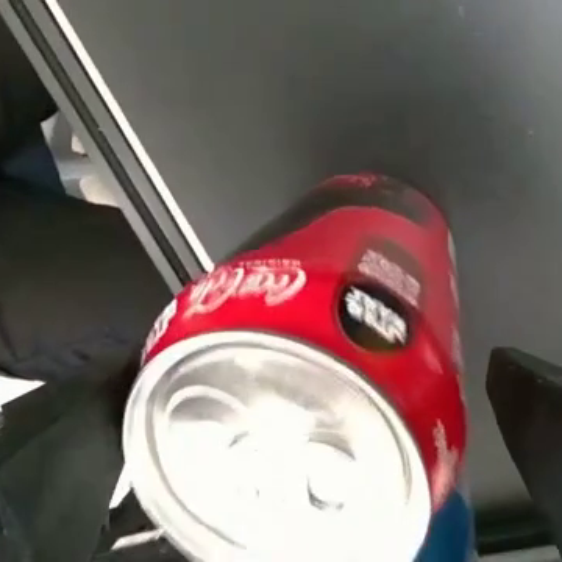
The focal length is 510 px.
The red soda can at (305, 389) closer than 5 cm to the fingertips? -> yes
